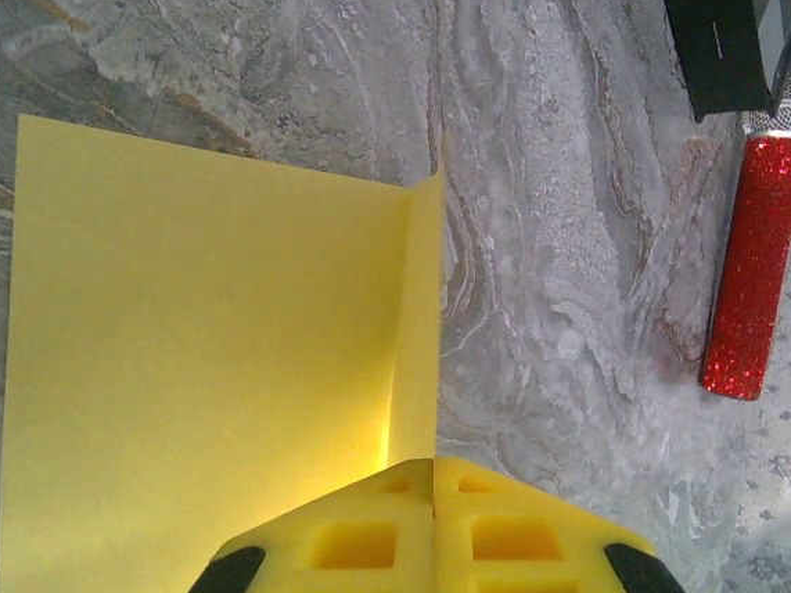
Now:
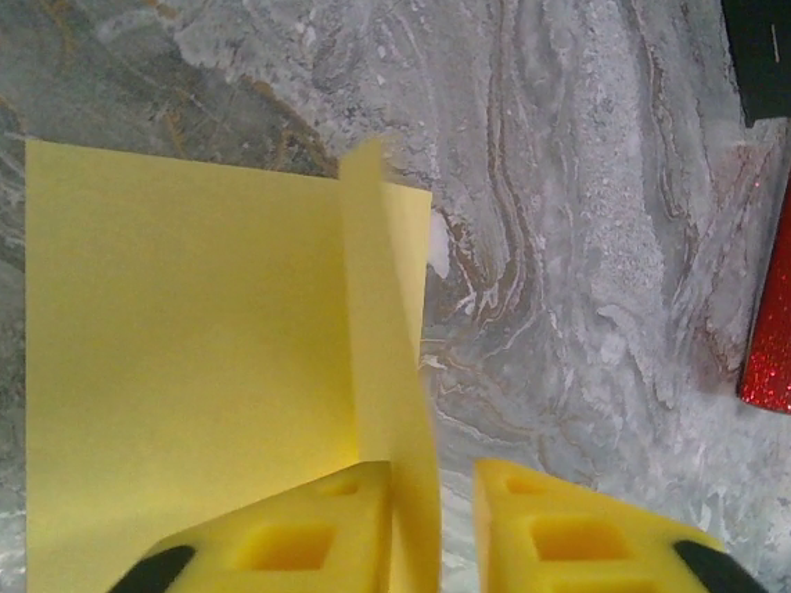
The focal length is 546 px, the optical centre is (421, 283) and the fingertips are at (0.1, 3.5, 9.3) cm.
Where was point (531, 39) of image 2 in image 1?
[469, 43]
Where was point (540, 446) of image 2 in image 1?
[499, 444]
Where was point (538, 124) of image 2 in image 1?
[481, 126]
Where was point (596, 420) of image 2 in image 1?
[556, 415]
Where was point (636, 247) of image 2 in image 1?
[589, 243]
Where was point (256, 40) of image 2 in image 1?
[179, 53]
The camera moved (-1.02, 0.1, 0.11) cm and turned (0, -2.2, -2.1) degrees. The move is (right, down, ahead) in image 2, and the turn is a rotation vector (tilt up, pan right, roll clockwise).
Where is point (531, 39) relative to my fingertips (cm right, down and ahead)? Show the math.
Match in image 1: (469, 43)
Lens distortion: small
Corrected for the turn = (469, 43) rotated by (0, 2.2, 2.1) degrees = (499, 44)
Shift in x = 499 - 531 = -32 px
Pixels from centre = 499 - 421 = 78 px
Depth = (focal length × move right - pixels from centre × move ahead) / shift = (546 × (-1.02) - 78 × 0.11) / (-32) = (-556.92 - 8.58) / (-32) = -565.5 / (-32) = 17.7 cm
Right of the camera = (x - centre x) × depth / focal length = (531 - 421) × 17.7 / 546 = 3.6 cm
Down from the camera = (y - centre y) × depth / focal length = (39 - 283) × 17.7 / 546 = -7.9 cm
From the fingertips = (right, down, depth) - fingertips = (3.6, -7.9, 17.7) - (0.1, 3.5, 9.3) = (3.5, -11.4, 8.4) cm
Between the fingers? no
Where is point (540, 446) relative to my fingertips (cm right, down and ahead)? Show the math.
Match in image 1: (499, 444)
Lens distortion: small
Corrected for the turn = (499, 444) rotated by (0, 2.2, 2.1) degrees = (515, 448)
Shift in x = 515 - 540 = -25 px
Pixels from centre = 515 - 421 = 94 px
Depth = (focal length × move right - pixels from centre × move ahead) / shift = (546 × (-1.02) - 94 × 0.11) / (-25) = (-556.92 - 10.34) / (-25) = -567.26 / (-25) = 22.7 cm
Right of the camera = (x - centre x) × depth / focal length = (540 - 421) × 22.7 / 546 = 4.9 cm
Down from the camera = (y - centre y) × depth / focal length = (446 - 283) × 22.7 / 546 = 6.8 cm
From the fingertips = (right, down, depth) - fingertips = (4.9, 6.8, 22.7) - (0.1, 3.5, 9.3) = (4.8, 3.3, 13.4) cm
Between the fingers? no
